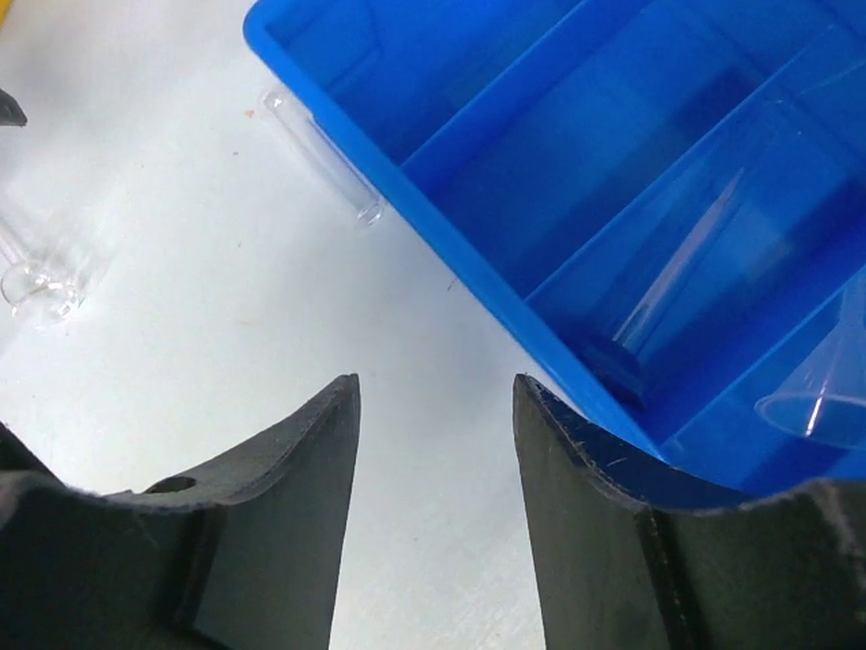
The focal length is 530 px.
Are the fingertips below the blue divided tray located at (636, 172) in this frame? Yes.
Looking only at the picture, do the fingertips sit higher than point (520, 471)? Yes.
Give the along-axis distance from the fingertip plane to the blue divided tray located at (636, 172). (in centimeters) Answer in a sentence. The approach depth from the fingertips to the blue divided tray located at (636, 172) is about 16.3cm.
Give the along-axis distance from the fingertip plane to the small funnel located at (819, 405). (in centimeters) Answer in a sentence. The approach depth from the fingertips to the small funnel located at (819, 405) is about 4.6cm.
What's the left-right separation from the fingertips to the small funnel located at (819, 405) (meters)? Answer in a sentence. The side-to-side move that centers the gripper on the small funnel located at (819, 405) is 0.181m to the right.
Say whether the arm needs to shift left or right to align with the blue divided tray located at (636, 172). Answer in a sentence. Horizontally, the blue divided tray located at (636, 172) is offset from the gripper to the right.
